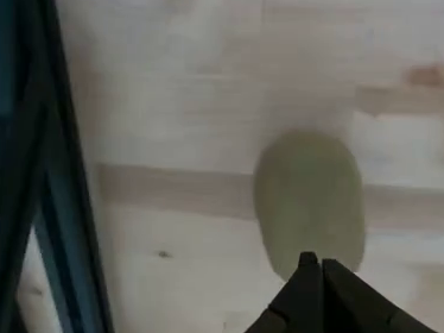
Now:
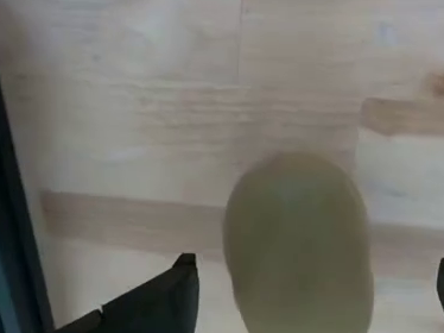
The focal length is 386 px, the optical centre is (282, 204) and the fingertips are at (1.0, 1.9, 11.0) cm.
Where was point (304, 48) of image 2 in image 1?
[310, 48]
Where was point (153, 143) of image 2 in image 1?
[192, 124]
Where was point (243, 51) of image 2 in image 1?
[264, 51]
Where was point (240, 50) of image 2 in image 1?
[261, 50]
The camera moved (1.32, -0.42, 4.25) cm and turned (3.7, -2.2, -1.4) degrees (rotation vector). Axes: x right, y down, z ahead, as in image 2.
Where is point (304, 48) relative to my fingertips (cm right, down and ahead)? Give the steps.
Same point in image 1: (310, 48)
Lens distortion: small
With the camera's turn undone = (310, 48) rotated by (-3.7, 2.2, 1.4) degrees = (328, 77)
Parallax in y = 77 - 48 = 29 px
Pixels from centre = 77 - 204 = -127 px
Depth = (focal length · move down - pixels from centre · move ahead) / parallax = (386 · (-0.42) - (-127) · 4.25) / 29 = (-162.12 - (-539.75)) / 29 = 377.63 / 29 = 13.0 cm
Right of the camera = (x - centre x) · depth / focal length = (304 - 282) · 13.0 / 386 = 0.7 cm
Down from the camera = (y - centre y) · depth / focal length = (48 - 204) · 13.0 / 386 = -5.3 cm
Offset = (right, down, depth) - fingertips = (0.7, -5.3, 13.0) - (1.0, 1.9, 11.0) = (-0.3, -7.2, 2.0) cm
Would closing now pinch that exact spot? no
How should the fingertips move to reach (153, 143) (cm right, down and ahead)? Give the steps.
Same point in image 1: (192, 124)
Lens distortion: small
With the camera's turn undone = (192, 124) rotated by (-3.7, 2.2, 1.4) degrees = (210, 148)
Parallax in x = 210 - 153 = 57 px
Pixels from centre = 210 - 282 = -72 px
Depth = (focal length · move right - pixels from centre · move ahead) / parallax = (386 · 1.32 - (-72) · 4.25) / 57 = (509.52 - (-306)) / 57 = 815.52 / 57 = 14.3 cm
Right of the camera = (x - centre x) · depth / focal length = (153 - 282) · 14.3 / 386 = -4.8 cm
Down from the camera = (y - centre y) · depth / focal length = (143 - 204) · 14.3 / 386 = -2.3 cm
Offset = (right, down, depth) - fingertips = (-4.8, -2.3, 14.3) - (1.0, 1.9, 11.0) = (-5.8, -4.2, 3.3) cm
Would closing now pinch that exact spot? no
